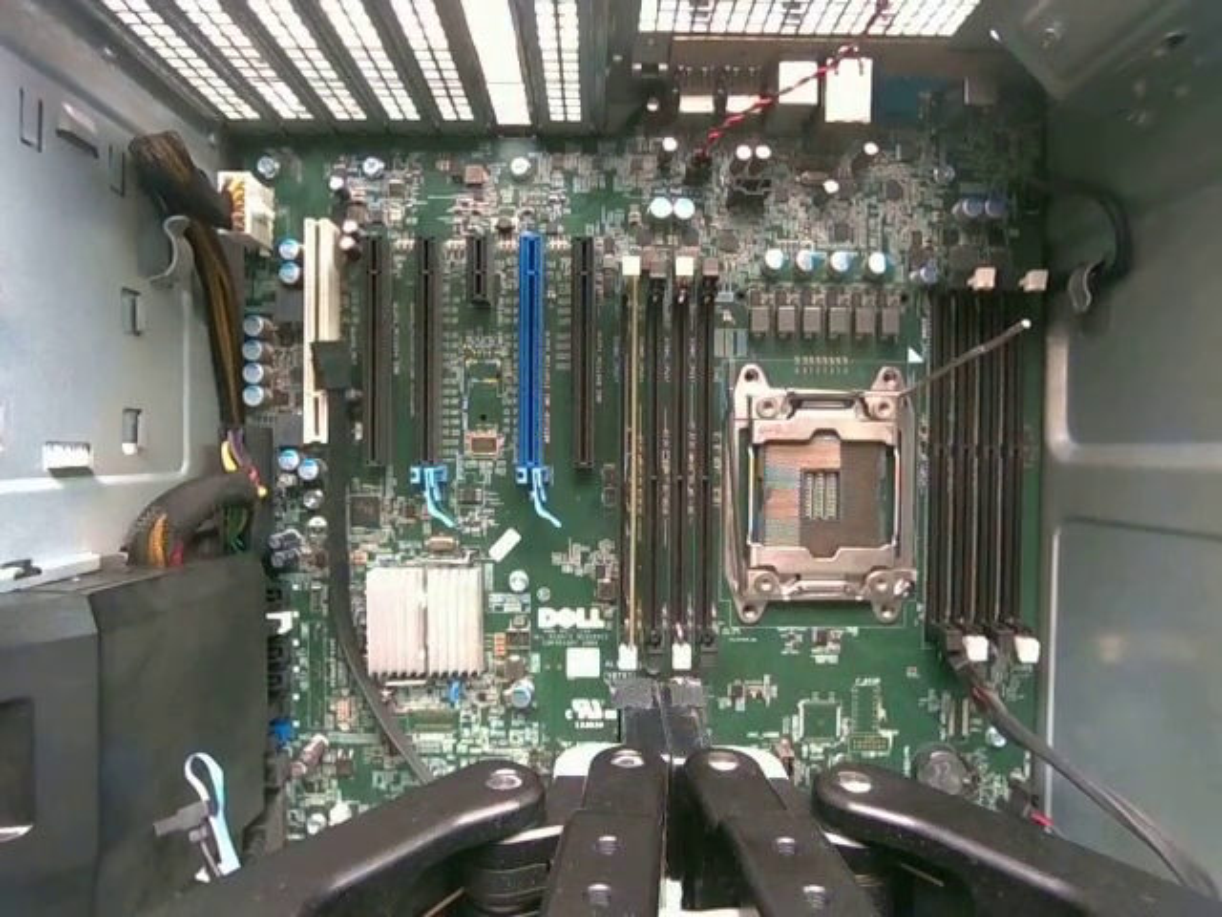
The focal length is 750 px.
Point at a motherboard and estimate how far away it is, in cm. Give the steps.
Location: (652, 449)
Edge pixels: (280, 477), (1037, 441)
Apparent size = √((1037 − 280)² + (477 − 441)²) = 758 px
Physical size ≈ 30.3 cm
Depth = focal length × physical size ÷ apparent size = 750 × 30.3 ÷ 758 = 30.0 cm
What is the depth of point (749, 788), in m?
0.10
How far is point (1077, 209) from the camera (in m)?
0.28
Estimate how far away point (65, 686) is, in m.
0.18
